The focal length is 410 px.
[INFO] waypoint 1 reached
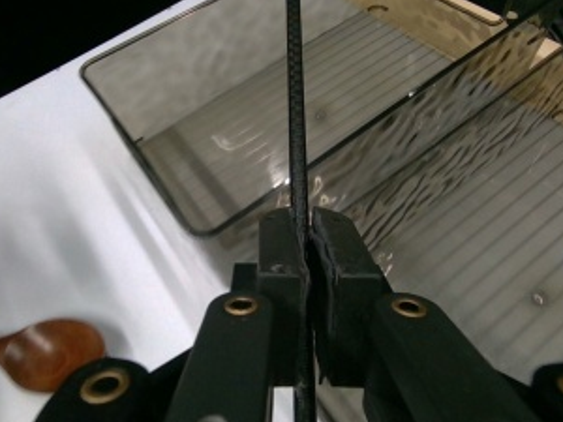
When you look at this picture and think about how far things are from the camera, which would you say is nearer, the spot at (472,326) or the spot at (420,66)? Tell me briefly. The spot at (472,326).
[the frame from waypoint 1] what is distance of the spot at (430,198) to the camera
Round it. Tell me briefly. 10 inches from the camera.
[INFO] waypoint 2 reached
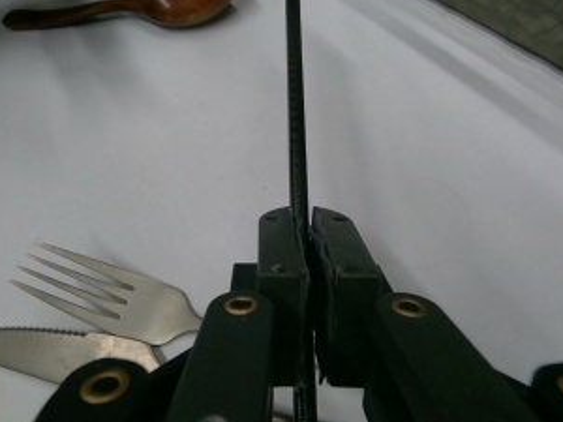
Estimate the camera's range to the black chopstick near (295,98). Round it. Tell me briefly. Close to 5 inches.
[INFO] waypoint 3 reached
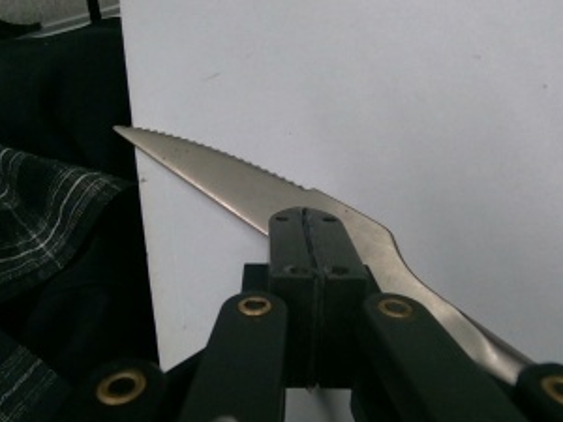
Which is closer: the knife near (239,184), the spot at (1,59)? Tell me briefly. The knife near (239,184) is nearer.
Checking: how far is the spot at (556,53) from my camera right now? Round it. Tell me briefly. Looks like 5 inches.
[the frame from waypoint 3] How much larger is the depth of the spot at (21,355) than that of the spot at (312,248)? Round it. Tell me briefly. 3 inches, approximately.
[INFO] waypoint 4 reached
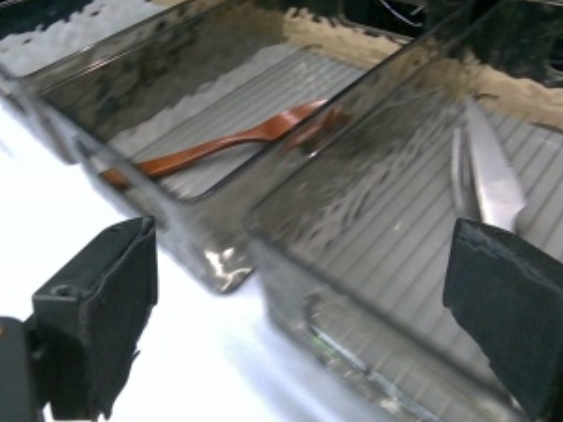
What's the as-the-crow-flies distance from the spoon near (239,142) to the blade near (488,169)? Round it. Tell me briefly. Around 6 inches.
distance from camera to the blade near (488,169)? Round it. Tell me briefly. 10 inches, roughly.
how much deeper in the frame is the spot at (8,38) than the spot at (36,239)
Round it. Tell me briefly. My estimate is 4 inches.
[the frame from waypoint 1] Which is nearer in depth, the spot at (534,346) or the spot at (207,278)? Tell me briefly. I'd say the spot at (534,346).
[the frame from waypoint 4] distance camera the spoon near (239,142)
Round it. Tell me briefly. Estimated at 12 inches.
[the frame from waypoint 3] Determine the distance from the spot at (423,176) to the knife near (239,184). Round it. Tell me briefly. I get 2 inches.
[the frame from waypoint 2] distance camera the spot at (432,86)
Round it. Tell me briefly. Close to 7 inches.
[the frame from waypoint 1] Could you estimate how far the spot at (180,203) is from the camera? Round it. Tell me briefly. Around 11 inches.
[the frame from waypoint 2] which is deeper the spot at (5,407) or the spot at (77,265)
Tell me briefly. I'd go with the spot at (77,265).
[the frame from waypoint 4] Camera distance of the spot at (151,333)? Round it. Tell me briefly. About 8 inches from the camera.
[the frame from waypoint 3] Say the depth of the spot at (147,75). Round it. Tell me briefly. The camera is 6 inches from the spot at (147,75).
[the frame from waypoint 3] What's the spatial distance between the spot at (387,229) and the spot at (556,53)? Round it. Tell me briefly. Best guess: 4 inches.
